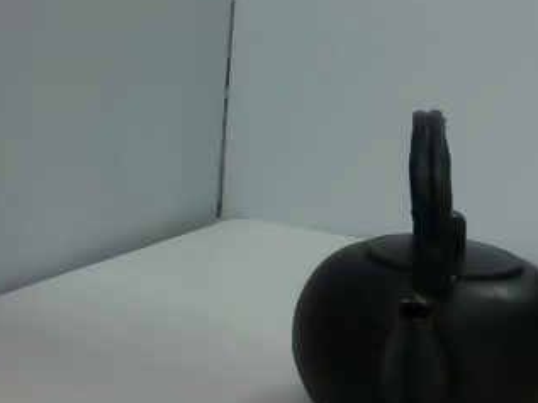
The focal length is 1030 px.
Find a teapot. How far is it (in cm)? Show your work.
Location: (442, 357)
Edge pixels: (309, 397), (514, 255)
Span in the image = sqrt((514 - 309)^2 + (397 - 255)^2) = 249 px
Real span: about 11.4 cm
Distance = focal length * real span / span in the image = 1030 * 11.4 / 249 = 47.2 cm
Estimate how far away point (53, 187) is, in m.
0.745
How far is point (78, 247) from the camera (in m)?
0.781
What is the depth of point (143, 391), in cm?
54.0
